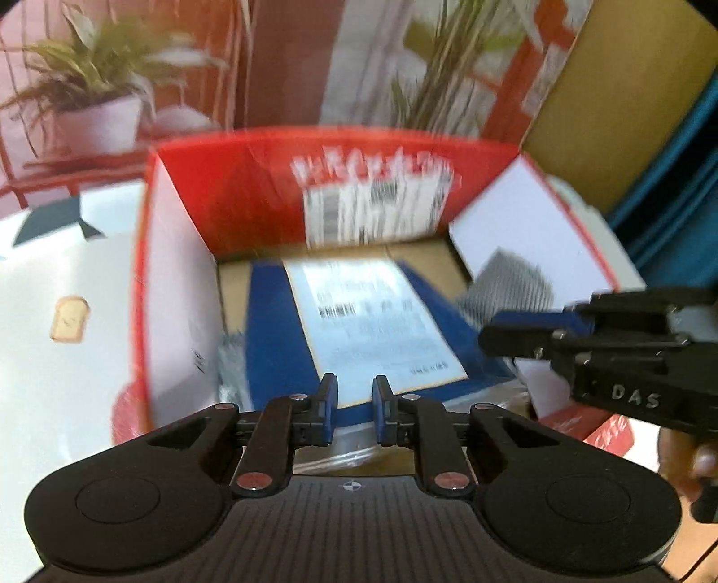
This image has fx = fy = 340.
far object the point at column 356, row 321 vs the point at column 133, row 232: The point at column 133, row 232.
the point at column 216, row 74 depth value: 32.8 centimetres.
measured distance the point at column 611, row 261 to the point at column 323, row 196: 47.8 centimetres.
the point at column 323, row 196 vs the point at column 138, row 89 nearer: The point at column 323, row 196.
sensor-to-point at column 611, row 261 distance: 42.0 centimetres.
the point at column 600, row 309 observed depth: 16.2 centimetres.
Distance (the point at column 133, row 232, the point at column 356, row 321): 23.8 centimetres.
